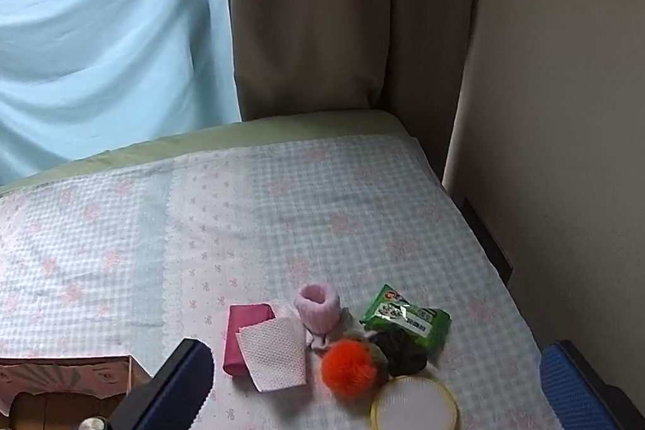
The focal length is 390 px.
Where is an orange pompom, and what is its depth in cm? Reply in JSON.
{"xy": [347, 365], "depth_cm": 44.8}
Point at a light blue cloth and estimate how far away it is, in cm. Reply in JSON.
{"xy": [91, 43], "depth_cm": 75.9}
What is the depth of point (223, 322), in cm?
53.8
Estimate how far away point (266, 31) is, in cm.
75.6
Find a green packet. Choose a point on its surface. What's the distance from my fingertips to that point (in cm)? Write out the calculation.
Where the fingertips would meet: at (378, 341), depth ≈ 12.9 cm
Green packet: at (389, 310), depth ≈ 53.0 cm
Ahead = object depth - fingertip depth = 53.0 - 12.9 = 40.1 cm
Right of the fingertips ≈ 1.9 cm
Down from the fingertips ≈ 6.9 cm
Straight-line distance = √(ahead² + right² + down²) = √(40.1² + 1.9² + 6.9²) = 40.7 cm
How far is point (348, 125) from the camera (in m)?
0.90
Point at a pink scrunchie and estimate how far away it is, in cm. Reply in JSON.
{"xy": [319, 308], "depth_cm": 50.0}
